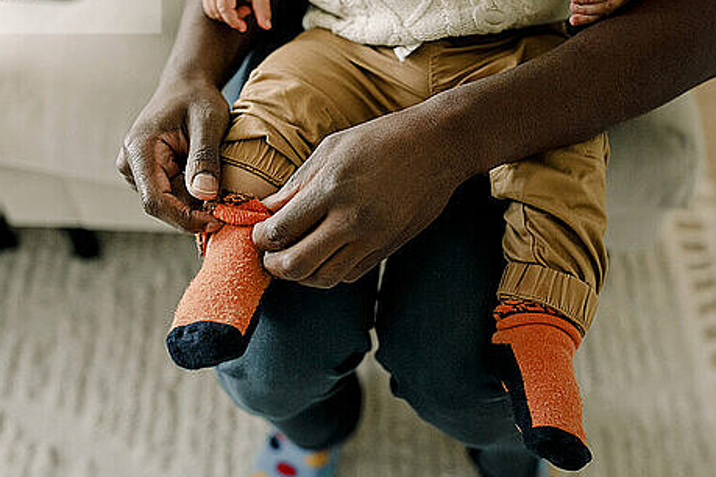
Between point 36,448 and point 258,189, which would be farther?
point 36,448

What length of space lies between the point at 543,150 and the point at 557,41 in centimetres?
14

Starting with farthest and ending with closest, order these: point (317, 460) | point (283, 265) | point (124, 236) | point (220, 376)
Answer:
1. point (124, 236)
2. point (317, 460)
3. point (220, 376)
4. point (283, 265)

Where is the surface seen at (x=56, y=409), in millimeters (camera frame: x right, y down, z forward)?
(-392, 222, 1191)

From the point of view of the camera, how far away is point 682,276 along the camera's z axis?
1.30m

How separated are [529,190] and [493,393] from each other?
192 millimetres

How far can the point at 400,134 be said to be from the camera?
0.74 metres

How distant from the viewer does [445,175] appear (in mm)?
742

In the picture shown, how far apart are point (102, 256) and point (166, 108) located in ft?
1.93

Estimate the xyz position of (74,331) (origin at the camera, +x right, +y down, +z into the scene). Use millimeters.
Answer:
(-394, 129, 1267)

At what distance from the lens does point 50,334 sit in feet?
4.15

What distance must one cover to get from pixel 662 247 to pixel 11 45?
3.05 feet

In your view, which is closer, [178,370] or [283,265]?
[283,265]

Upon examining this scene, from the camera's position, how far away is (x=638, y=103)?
78cm

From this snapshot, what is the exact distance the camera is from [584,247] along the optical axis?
2.52 feet

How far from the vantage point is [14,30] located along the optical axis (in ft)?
3.51

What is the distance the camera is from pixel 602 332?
1.24m

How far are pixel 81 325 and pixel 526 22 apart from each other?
767mm

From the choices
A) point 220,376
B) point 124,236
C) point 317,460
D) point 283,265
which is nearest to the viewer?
point 283,265

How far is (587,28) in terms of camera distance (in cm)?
79

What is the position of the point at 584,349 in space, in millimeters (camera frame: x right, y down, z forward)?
(310, 153, 1222)

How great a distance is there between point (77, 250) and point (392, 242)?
0.73 meters

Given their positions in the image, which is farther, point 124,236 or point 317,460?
point 124,236
